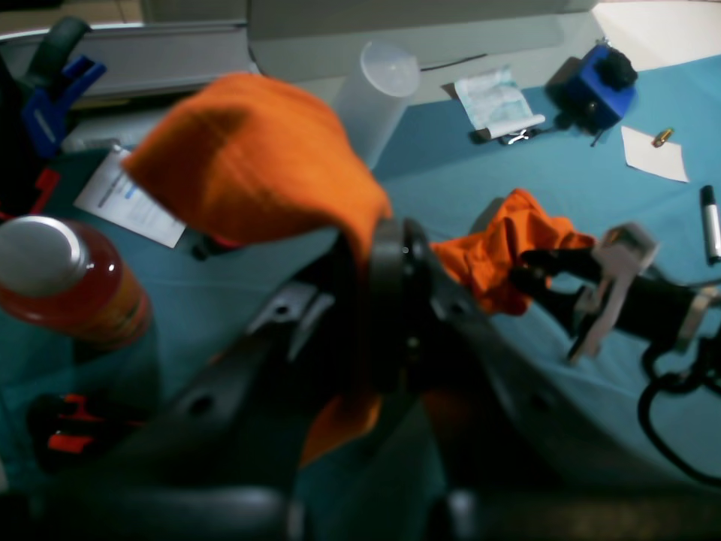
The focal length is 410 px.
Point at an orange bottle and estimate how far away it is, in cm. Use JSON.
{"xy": [62, 284], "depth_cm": 20.4}
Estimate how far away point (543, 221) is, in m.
0.489
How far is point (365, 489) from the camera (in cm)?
38.4
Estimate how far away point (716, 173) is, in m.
0.715
